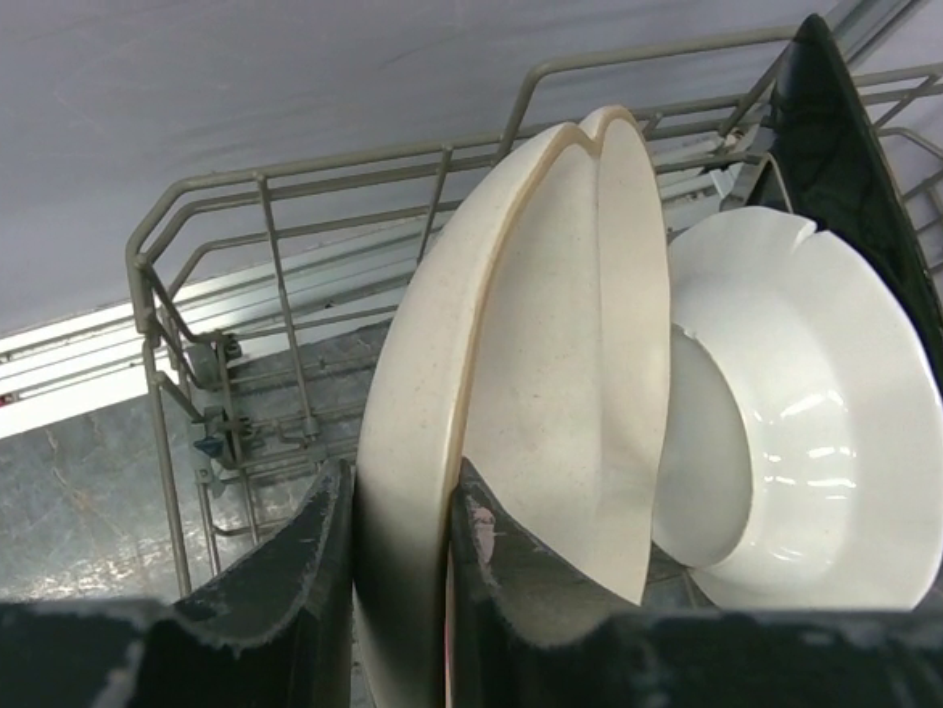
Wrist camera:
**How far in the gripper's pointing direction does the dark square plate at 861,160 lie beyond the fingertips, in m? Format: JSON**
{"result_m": 0.144}

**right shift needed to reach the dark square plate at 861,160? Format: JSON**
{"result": true}

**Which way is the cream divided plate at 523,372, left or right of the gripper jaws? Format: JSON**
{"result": "right"}

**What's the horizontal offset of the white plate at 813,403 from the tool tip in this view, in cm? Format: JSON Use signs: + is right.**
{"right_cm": 15.5}

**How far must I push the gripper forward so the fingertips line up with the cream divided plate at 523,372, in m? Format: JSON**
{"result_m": 0.059}

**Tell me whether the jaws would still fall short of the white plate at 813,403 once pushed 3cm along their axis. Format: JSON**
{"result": true}

